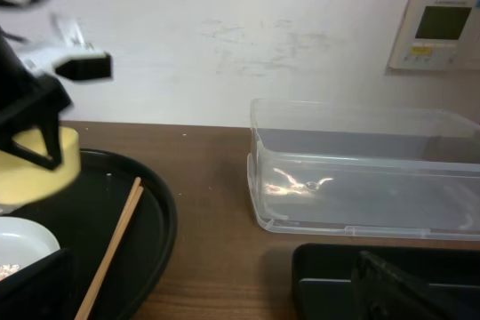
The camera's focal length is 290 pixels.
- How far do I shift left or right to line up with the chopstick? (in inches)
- 4.2 in to the left
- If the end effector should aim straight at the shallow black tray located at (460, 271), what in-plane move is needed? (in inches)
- 9.4 in to the right, 5.7 in down
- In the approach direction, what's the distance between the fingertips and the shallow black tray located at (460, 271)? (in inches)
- 5.4 in
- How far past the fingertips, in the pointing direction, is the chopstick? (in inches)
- 9.1 in
